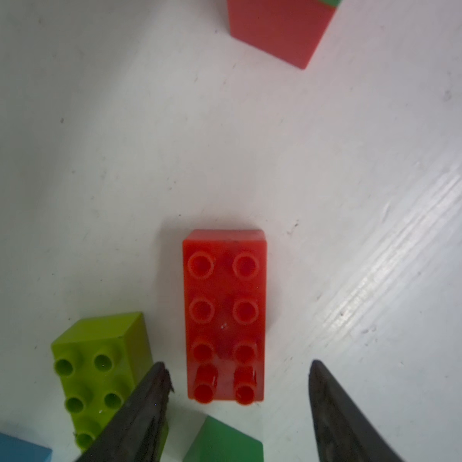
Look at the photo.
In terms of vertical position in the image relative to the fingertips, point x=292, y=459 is further down.
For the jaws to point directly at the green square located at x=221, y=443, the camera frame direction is down.
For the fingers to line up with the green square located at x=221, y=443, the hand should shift 0.3 inches left.
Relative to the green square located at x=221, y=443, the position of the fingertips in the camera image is higher.
